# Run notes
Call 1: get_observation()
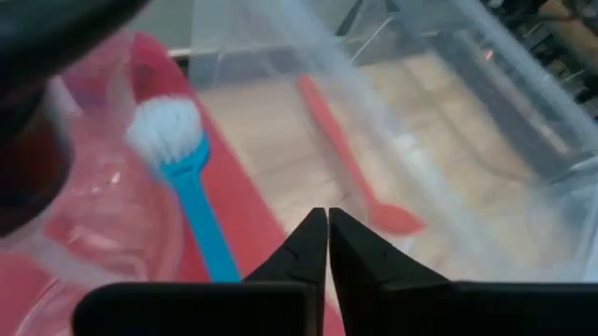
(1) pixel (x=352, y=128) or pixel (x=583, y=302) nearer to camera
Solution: It's pixel (x=583, y=302).
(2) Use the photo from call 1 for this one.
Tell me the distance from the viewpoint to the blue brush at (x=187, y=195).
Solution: The depth is 167 mm.
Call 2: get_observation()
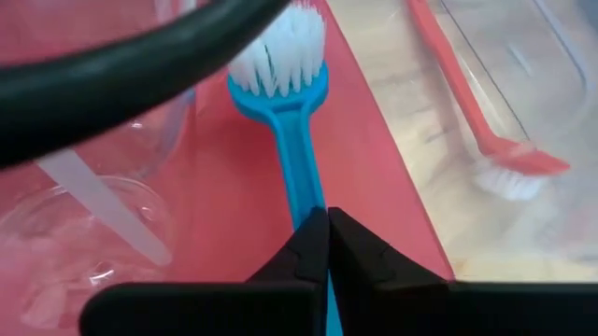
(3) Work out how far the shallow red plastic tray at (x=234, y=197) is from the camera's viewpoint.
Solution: About 160 mm.
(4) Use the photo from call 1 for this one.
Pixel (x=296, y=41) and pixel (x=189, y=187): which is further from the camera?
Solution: The more distant is pixel (x=296, y=41).
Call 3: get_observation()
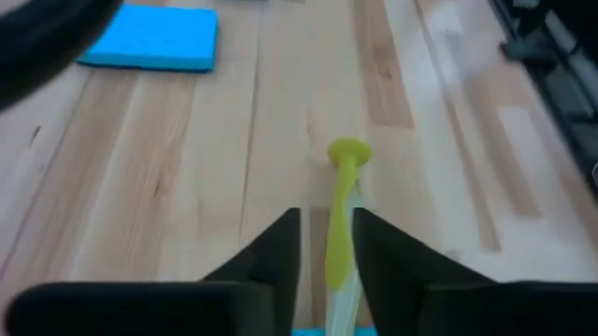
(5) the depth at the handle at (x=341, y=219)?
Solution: I'd say 183 mm.
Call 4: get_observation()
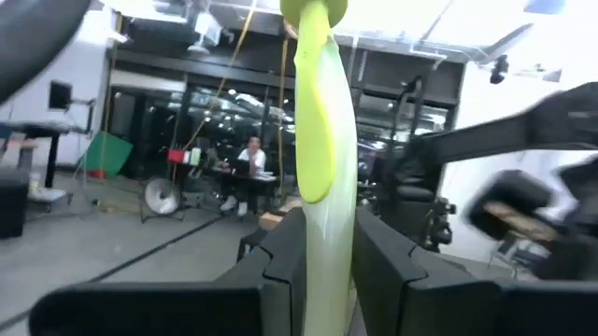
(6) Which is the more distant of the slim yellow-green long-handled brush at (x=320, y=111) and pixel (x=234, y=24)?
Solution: Pixel (x=234, y=24), I'd say.
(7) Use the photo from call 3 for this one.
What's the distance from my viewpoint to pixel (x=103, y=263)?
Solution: Maybe 164 mm.
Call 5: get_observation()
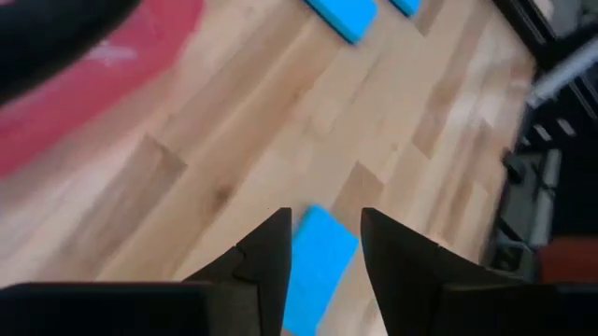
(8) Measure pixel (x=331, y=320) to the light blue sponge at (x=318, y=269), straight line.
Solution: The distance is about 60 mm.
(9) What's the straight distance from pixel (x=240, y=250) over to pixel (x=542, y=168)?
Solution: approx 2782 mm
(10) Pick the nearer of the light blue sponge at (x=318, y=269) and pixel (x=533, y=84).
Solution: The nearer one is the light blue sponge at (x=318, y=269).
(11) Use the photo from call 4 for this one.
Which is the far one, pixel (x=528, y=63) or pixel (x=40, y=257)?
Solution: Pixel (x=528, y=63), I'd say.
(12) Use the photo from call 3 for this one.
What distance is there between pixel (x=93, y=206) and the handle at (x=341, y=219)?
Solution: I'd say 148 mm.
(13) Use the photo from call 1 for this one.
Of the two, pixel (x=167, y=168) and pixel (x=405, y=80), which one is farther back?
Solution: Pixel (x=405, y=80).
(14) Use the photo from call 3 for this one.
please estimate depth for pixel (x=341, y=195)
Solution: Roughly 193 mm.
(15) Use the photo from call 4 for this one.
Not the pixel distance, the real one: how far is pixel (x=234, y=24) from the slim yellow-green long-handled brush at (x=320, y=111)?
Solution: About 5069 mm.
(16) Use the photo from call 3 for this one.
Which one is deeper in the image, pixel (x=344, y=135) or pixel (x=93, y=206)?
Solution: The farther one is pixel (x=344, y=135).
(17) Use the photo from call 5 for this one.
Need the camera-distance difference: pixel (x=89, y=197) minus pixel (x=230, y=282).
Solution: 153 mm more distance.
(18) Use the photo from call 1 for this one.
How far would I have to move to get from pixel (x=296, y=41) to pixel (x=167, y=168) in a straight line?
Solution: 213 mm
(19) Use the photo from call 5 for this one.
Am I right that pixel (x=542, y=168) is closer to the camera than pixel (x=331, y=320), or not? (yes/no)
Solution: no
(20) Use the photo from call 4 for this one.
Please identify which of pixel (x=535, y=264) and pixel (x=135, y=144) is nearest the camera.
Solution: Pixel (x=535, y=264) sits closer.
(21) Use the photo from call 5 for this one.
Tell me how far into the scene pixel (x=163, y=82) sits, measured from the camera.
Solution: Depth: 246 mm.
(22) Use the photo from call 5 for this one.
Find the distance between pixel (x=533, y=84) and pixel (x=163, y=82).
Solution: Straight line: 620 mm.
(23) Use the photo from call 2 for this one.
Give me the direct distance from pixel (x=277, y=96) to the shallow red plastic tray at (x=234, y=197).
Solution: roughly 69 mm
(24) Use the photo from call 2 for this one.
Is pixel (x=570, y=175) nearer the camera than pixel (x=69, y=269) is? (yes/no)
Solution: no
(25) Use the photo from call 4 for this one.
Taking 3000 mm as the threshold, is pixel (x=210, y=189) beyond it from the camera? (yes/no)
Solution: yes
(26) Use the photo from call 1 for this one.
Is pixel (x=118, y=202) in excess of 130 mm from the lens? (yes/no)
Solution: yes
